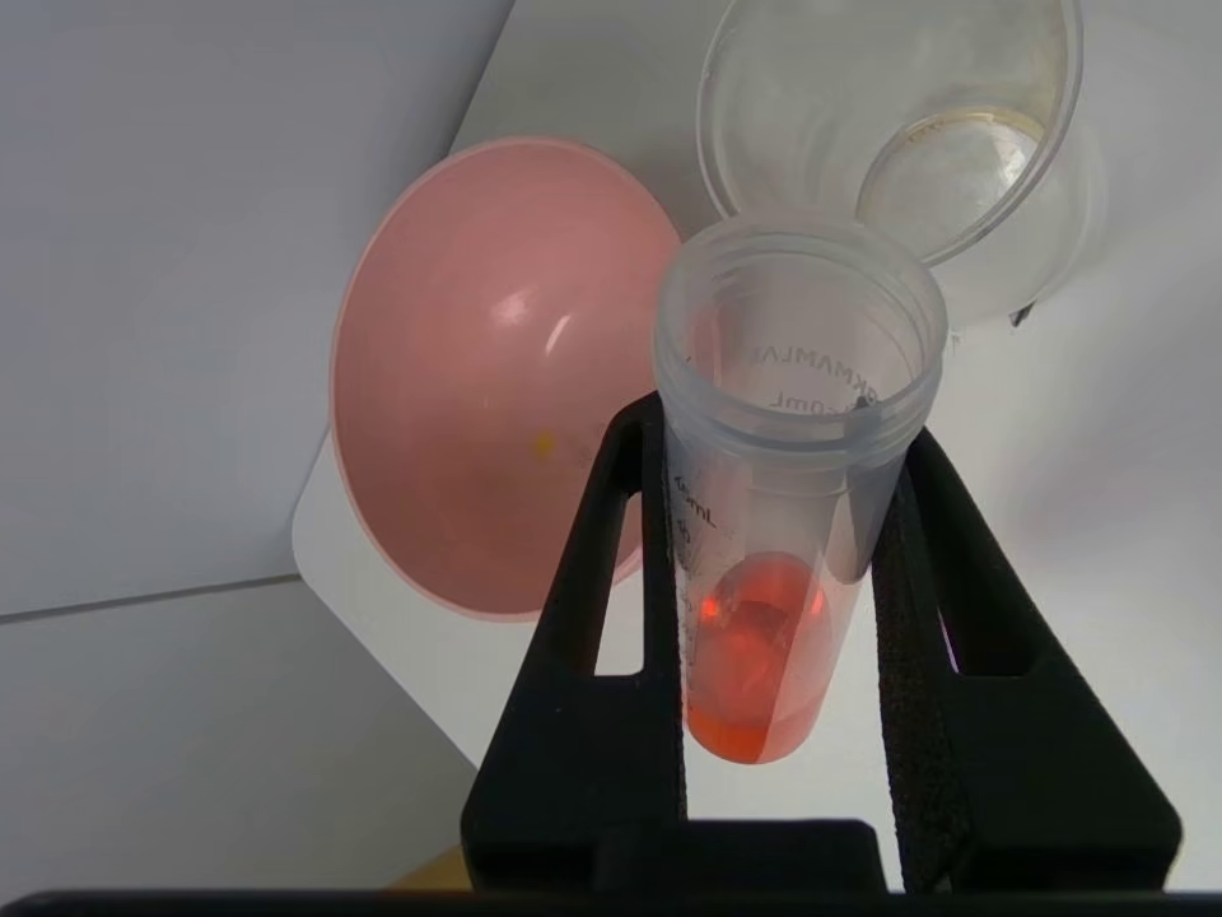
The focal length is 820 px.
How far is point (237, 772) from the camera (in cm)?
47.3
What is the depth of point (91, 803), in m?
0.395
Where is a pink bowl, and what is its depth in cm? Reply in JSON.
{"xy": [500, 301], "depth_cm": 31.5}
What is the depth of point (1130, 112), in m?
0.242
